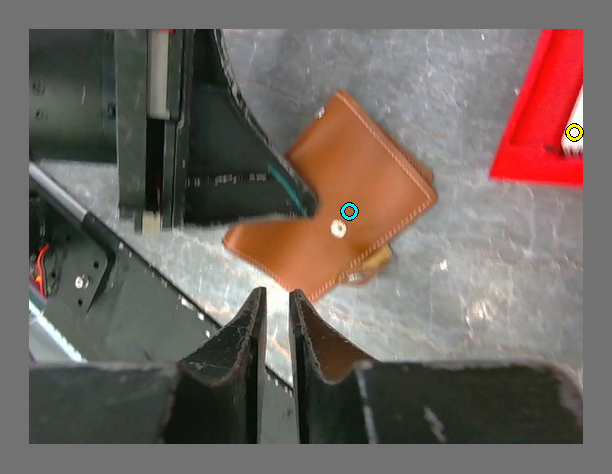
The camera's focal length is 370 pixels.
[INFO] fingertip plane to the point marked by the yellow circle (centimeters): 3.9
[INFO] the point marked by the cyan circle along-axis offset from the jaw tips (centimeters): 6.7
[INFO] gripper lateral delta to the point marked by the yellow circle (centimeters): right by 11.1
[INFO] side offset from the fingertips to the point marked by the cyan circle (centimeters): right by 4.1
